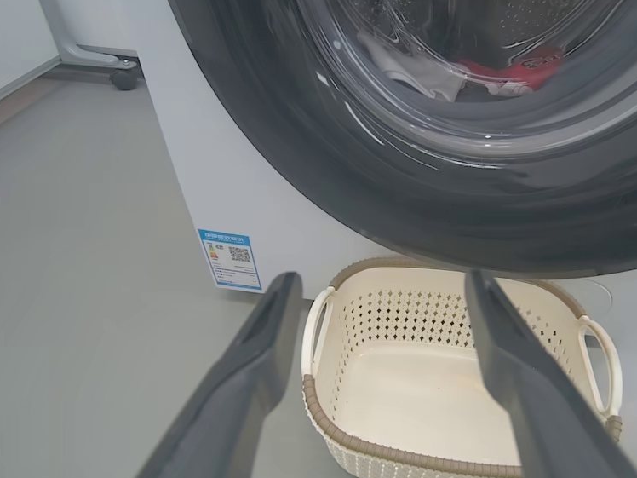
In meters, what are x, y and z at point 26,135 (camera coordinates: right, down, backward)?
(-0.516, -0.185, -0.795)

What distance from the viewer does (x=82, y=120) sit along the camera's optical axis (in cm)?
82.2

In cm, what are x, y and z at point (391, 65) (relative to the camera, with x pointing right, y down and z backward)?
(5.9, -14.1, -32.7)

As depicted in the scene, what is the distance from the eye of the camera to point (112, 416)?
1.536 ft

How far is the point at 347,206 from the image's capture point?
320 millimetres

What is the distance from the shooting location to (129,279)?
0.585m

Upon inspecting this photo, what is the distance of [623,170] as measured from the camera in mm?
274

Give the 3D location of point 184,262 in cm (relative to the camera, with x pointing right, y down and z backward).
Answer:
(-17.8, 3.1, -60.1)

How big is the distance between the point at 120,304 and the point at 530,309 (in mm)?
484

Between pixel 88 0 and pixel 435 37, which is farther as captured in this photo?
pixel 88 0

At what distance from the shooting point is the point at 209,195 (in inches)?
17.19

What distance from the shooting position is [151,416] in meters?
0.466

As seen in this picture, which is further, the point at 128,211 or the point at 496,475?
the point at 128,211

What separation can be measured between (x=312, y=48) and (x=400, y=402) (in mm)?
363

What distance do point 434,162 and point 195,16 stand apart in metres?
0.194

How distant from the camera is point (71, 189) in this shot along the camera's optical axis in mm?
701

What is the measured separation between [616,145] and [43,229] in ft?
2.332

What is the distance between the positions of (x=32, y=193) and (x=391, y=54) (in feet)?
2.053

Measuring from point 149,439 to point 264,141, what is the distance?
1.071ft

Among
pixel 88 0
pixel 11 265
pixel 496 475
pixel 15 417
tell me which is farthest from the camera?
pixel 88 0

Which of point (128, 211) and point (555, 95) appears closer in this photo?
point (555, 95)

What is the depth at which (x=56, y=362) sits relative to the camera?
51.0 cm

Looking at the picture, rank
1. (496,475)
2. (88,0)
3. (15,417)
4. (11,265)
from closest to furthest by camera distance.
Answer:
1. (496,475)
2. (15,417)
3. (11,265)
4. (88,0)
